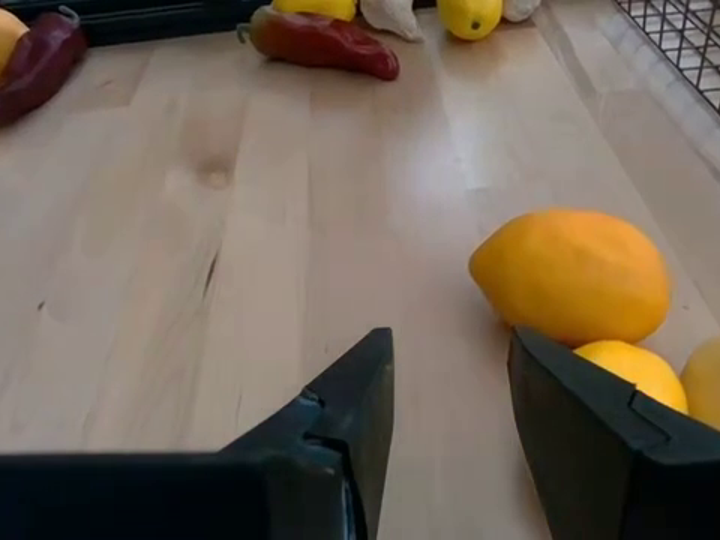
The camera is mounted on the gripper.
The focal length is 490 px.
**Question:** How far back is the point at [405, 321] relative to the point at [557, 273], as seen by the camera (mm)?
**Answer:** 49 millimeters

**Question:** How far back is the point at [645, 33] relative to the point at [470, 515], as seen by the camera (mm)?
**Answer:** 196 millimeters

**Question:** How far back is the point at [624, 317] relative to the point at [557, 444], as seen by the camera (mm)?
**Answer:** 98 millimeters

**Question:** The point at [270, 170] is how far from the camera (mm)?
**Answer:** 314 millimeters

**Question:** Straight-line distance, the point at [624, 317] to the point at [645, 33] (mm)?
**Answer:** 310 millimeters

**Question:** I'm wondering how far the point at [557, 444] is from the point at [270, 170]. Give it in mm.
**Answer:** 269 millimeters

